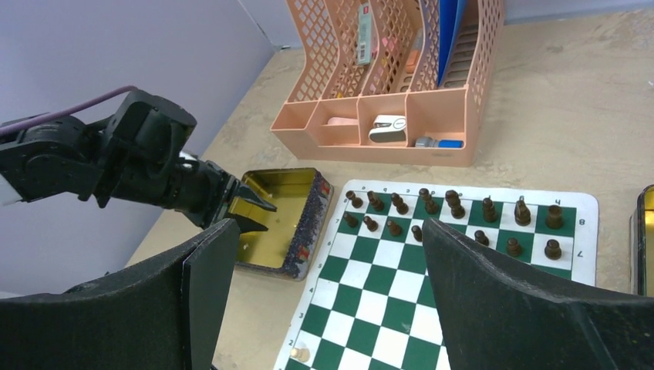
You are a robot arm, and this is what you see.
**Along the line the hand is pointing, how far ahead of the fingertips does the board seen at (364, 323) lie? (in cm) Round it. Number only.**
5

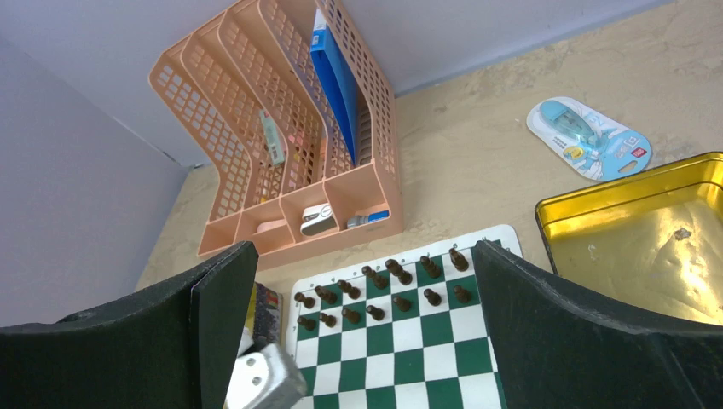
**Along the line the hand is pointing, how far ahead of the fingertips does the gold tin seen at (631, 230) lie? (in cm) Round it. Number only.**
14

